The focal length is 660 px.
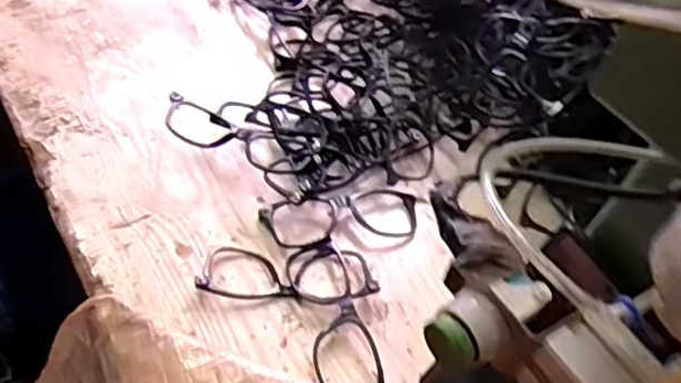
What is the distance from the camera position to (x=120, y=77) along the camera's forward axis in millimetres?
646

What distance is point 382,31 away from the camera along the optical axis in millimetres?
708

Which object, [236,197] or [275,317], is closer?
[275,317]

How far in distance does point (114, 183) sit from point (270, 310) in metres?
0.18

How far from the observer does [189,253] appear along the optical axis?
538mm

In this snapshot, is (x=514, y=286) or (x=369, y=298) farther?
(x=369, y=298)

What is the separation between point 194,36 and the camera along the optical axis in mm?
697

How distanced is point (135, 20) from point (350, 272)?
0.37 m

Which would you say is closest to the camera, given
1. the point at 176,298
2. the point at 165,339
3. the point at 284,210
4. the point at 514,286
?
the point at 514,286

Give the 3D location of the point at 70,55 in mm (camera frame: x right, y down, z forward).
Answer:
(-273, -137, 643)

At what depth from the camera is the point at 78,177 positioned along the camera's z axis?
0.57m

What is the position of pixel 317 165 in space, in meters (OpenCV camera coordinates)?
(-0.022, -0.024, 0.601)

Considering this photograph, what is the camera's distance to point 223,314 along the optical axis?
20.02 inches

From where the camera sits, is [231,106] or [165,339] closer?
[165,339]

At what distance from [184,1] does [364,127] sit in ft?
0.89

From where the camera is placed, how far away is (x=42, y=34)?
655 mm

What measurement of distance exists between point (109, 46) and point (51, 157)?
0.15 meters

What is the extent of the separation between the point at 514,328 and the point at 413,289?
33.3 centimetres

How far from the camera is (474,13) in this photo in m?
0.70

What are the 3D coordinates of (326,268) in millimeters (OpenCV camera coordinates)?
(-13, 65, 551)

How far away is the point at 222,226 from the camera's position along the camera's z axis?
1.848 ft

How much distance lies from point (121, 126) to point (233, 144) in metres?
0.11

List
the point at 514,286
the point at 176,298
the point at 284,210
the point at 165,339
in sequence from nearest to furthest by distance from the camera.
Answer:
the point at 514,286
the point at 165,339
the point at 176,298
the point at 284,210
